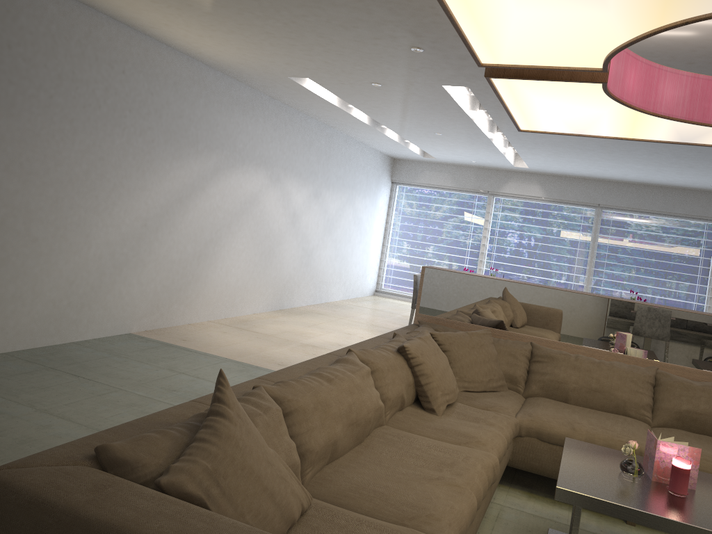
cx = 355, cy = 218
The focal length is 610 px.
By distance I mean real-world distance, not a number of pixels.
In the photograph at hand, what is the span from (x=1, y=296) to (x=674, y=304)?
9109mm

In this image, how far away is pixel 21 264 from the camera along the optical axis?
4.24 metres

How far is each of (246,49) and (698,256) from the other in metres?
7.82

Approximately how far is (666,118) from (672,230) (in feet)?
25.3

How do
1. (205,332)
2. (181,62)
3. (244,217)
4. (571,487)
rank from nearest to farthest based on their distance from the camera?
1. (571,487)
2. (181,62)
3. (205,332)
4. (244,217)

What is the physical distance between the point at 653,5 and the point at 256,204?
5.71 metres

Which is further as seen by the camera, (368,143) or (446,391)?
(368,143)

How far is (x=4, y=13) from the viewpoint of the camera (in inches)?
153

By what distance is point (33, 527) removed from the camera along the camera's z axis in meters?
1.16

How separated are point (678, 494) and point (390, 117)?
17.7 ft

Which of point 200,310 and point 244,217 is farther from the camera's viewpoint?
point 244,217

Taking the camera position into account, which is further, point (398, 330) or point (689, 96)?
point (398, 330)

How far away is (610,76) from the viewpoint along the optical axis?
96.2 inches

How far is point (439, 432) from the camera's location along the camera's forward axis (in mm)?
2645

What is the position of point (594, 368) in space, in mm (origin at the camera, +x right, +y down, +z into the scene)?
(1353, 850, 3492)

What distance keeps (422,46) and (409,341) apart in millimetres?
2153

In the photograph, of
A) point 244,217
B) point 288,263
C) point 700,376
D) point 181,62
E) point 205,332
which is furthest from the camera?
point 288,263

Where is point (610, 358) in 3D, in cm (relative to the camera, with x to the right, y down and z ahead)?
(154, 85, 373)

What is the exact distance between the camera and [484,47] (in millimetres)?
2162

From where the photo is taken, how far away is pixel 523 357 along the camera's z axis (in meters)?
3.65

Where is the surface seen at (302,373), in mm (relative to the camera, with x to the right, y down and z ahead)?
(-205, 597, 2366)

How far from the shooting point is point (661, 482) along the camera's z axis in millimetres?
2368

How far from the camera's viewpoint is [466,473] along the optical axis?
2210 millimetres
